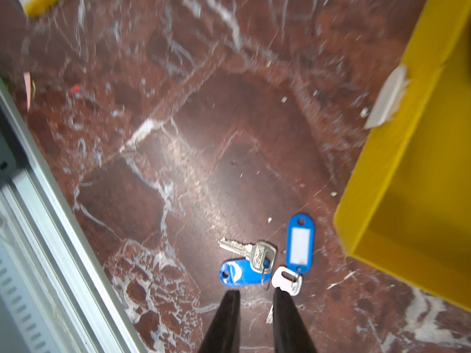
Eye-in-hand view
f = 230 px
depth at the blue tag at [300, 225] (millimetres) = 199
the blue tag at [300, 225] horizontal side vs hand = right
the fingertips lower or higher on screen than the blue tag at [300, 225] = lower
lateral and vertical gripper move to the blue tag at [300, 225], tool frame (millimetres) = right: 38, then down: 43
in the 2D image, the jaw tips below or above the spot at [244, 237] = below
